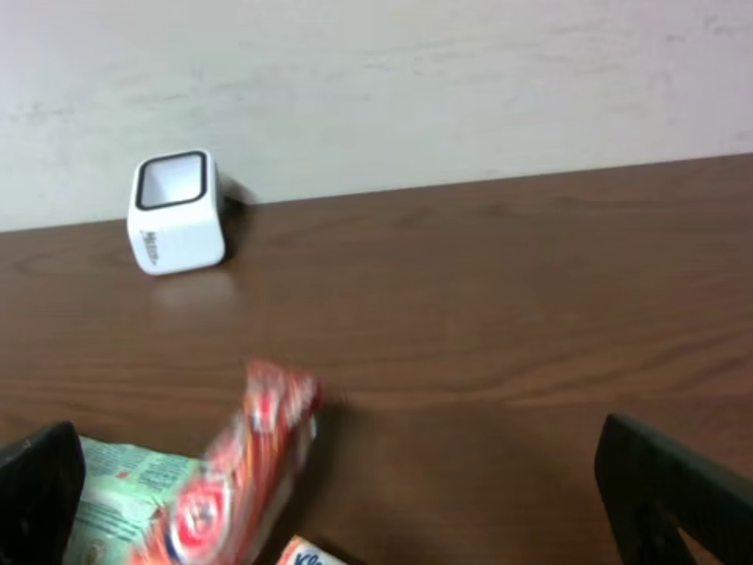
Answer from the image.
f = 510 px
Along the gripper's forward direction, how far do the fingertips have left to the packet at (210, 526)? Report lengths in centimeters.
about 8.8 cm

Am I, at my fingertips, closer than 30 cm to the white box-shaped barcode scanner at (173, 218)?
no

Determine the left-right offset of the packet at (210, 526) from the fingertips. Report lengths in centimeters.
left 5.5 cm

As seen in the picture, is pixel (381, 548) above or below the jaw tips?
below

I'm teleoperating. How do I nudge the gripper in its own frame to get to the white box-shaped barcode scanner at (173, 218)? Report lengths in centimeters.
left 15.2 cm; down 7.3 cm; forward 38.1 cm

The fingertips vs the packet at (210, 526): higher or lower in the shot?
higher

